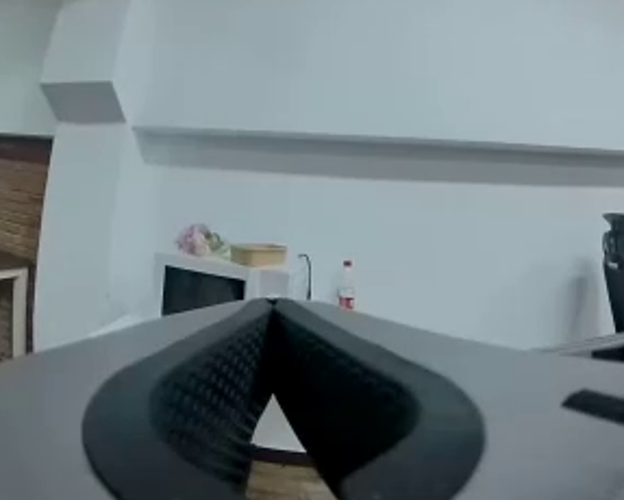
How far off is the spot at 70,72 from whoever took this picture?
Roughly 0.99 metres
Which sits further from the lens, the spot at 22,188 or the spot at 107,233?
The spot at 22,188
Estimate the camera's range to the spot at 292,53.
Roughly 1.15 metres
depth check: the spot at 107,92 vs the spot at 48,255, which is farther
The spot at 48,255
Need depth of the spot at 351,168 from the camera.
Roughly 1.35 metres
